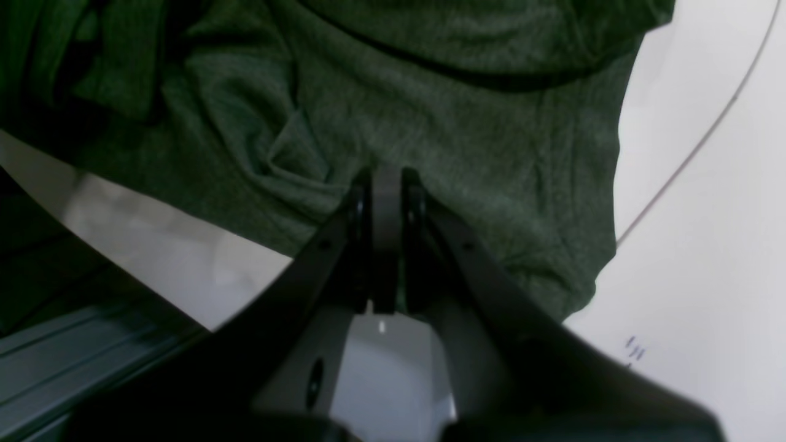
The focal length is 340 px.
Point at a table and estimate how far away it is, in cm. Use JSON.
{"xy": [705, 277], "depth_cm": 14.1}
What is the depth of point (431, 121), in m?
0.148
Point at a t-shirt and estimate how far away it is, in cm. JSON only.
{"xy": [466, 129], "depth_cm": 14.6}
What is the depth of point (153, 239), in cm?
19.1
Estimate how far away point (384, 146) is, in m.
0.152
